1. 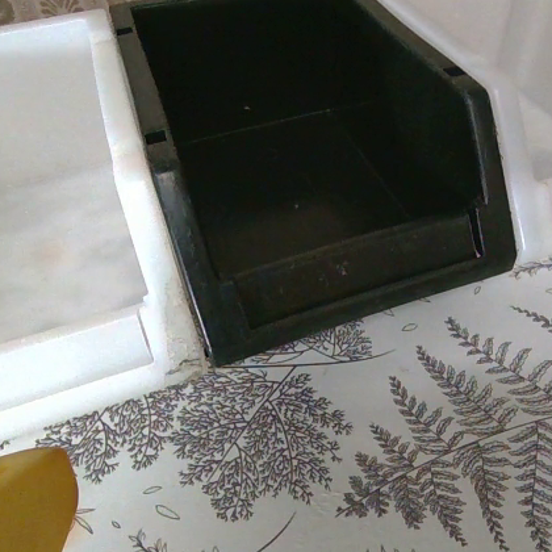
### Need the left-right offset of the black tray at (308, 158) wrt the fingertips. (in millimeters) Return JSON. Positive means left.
{"left_mm": 8}

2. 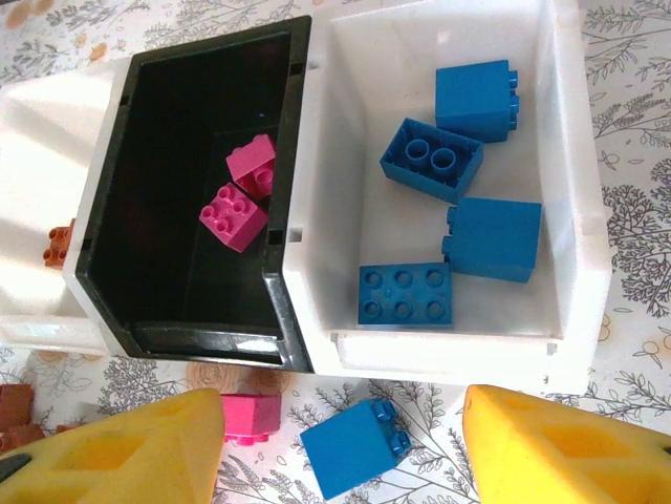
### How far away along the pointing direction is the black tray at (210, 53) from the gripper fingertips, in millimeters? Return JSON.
{"estimate_mm": 189}

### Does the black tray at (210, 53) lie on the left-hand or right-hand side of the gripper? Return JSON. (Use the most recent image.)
{"estimate": "left"}

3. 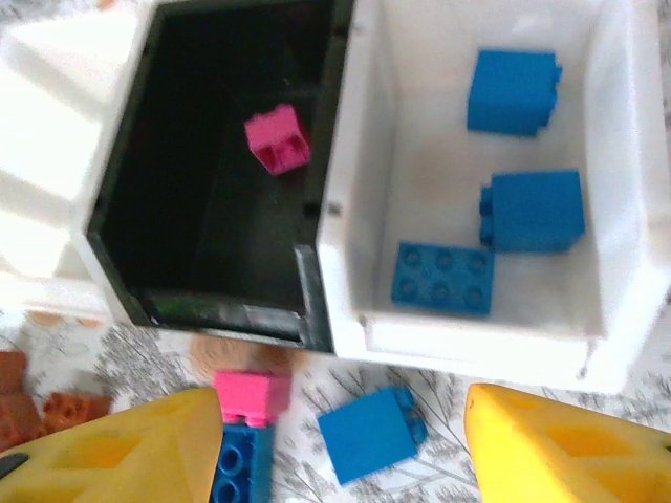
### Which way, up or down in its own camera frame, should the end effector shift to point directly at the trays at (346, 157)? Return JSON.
{"estimate": "up"}

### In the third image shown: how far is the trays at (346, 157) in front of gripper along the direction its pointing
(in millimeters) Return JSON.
{"estimate_mm": 101}

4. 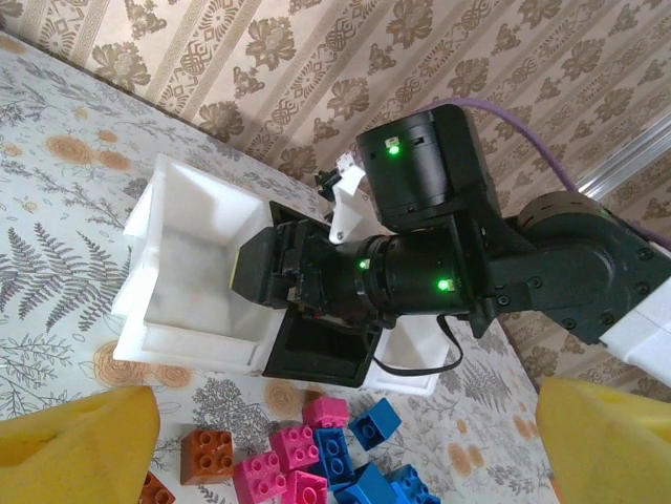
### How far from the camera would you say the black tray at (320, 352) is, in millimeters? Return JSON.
{"estimate_mm": 390}

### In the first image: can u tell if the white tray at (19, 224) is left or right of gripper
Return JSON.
{"estimate": "left"}

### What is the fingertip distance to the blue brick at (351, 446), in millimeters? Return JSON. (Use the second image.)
{"estimate_mm": 111}

